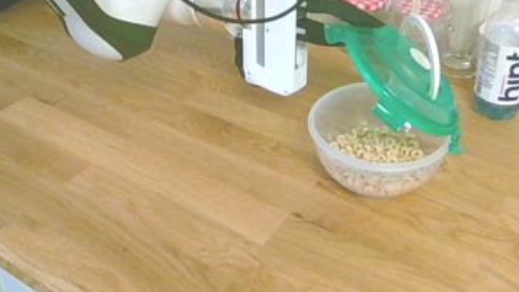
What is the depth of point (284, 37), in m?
0.64
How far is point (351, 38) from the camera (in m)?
0.60
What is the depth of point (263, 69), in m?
0.67
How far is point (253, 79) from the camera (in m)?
0.69
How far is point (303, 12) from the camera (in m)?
0.62
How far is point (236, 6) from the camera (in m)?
0.65
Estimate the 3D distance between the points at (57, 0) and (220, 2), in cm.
17.7
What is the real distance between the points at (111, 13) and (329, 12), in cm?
22.7
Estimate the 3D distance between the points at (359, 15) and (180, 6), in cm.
22.9
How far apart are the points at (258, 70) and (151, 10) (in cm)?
14.5
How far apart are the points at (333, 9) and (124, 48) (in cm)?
22.9
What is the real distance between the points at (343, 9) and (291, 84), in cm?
11.7
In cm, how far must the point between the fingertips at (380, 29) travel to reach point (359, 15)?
2.6
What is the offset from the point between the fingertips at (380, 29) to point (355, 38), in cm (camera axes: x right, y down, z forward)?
-2.5, 0.9, 0.7
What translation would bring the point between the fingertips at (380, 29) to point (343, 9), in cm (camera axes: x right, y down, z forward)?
-3.8, -2.2, 0.6
